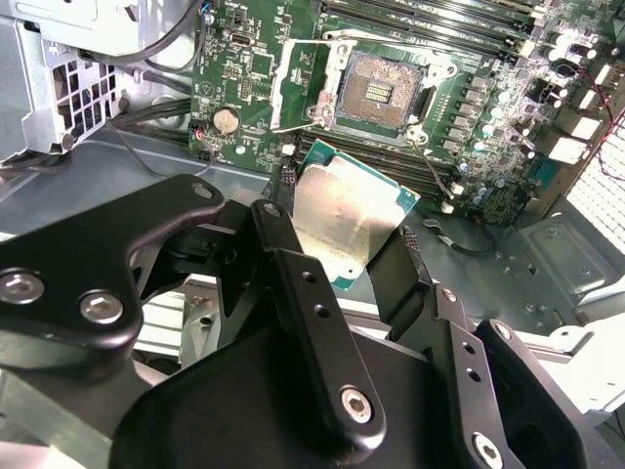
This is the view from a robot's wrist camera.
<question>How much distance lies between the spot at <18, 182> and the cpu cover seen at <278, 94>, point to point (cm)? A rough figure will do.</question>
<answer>19 cm</answer>
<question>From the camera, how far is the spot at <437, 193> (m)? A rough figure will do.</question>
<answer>0.35 m</answer>
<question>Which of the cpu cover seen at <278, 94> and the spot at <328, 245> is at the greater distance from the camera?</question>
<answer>the cpu cover seen at <278, 94></answer>
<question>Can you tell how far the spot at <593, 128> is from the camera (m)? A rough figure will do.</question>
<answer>0.28 m</answer>
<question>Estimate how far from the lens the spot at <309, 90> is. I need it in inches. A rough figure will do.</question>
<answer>12 in</answer>
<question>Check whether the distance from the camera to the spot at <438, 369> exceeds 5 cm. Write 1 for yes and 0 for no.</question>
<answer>1</answer>
